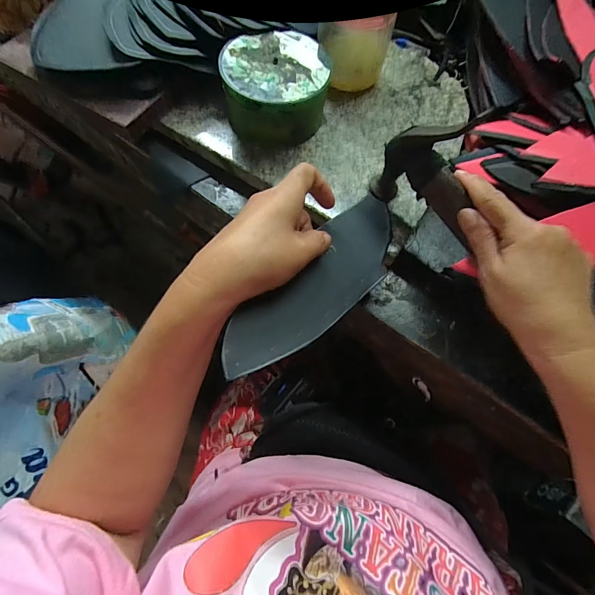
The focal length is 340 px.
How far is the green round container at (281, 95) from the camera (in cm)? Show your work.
Edge pixels: (274, 30), (274, 147)
Physical size ≈ 11.6 cm
Apparent size = 147 - 30 = 117 px
Distance = focal length * physical size / apparent size = 340 * 11.6 / 117 = 33.7 cm
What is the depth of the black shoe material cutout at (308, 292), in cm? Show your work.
Edge pixels: (225, 378), (390, 216)
Physical size ≈ 18.2 cm
Apparent size = sqrt((390 - 225)^2 + (378 - 216)^2) = 231 px
Distance = focal length * physical size / apparent size = 340 * 18.2 / 231 = 26.8 cm
